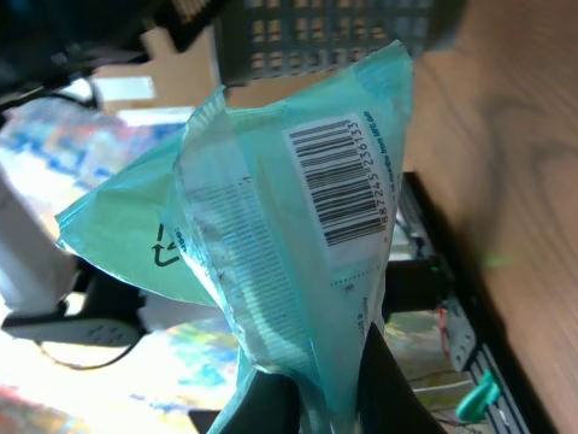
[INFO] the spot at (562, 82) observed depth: 28.0 centimetres
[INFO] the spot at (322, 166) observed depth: 7.8 centimetres
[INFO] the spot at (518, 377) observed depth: 34.5 centimetres
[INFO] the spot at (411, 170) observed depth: 62.4 centimetres
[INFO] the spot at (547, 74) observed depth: 29.6 centimetres
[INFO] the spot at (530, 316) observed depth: 33.1 centimetres
